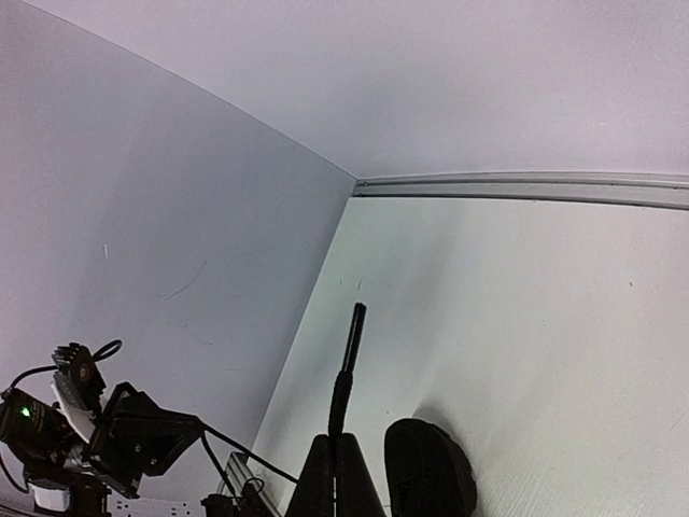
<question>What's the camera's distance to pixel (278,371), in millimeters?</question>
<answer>It's about 848 mm away.</answer>
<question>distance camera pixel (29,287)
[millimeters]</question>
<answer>541 mm from the camera.</answer>
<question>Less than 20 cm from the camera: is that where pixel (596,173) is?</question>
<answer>No.</answer>
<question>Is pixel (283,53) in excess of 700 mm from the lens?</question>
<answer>No.</answer>
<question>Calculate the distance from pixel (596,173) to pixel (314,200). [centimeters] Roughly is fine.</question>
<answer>Estimated: 60 cm.</answer>
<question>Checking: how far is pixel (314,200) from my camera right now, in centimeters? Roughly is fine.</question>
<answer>Around 85 cm.</answer>
